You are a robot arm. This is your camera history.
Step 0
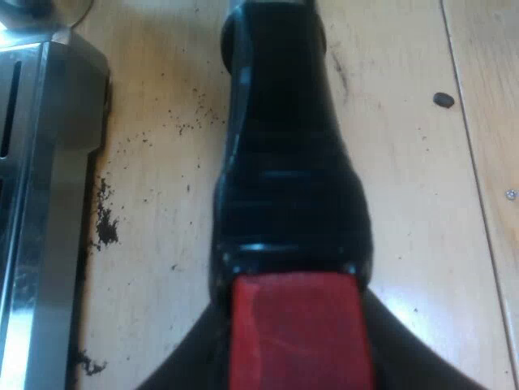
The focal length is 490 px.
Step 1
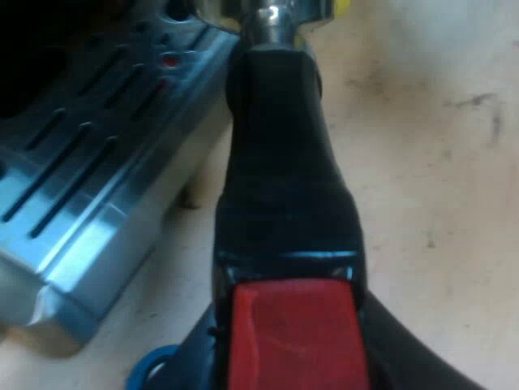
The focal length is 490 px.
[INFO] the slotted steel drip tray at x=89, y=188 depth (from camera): 9.7 in
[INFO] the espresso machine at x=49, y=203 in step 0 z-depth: 10.6 in
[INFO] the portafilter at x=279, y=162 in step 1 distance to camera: 3.9 in
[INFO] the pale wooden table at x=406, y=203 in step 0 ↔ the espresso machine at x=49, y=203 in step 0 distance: 7.9 in
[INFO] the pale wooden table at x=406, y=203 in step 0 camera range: 11.4 in
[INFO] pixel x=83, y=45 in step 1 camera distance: 11.2 in
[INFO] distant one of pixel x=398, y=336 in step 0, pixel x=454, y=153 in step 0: pixel x=454, y=153 in step 0
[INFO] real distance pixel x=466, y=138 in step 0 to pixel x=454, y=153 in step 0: 0.5 in
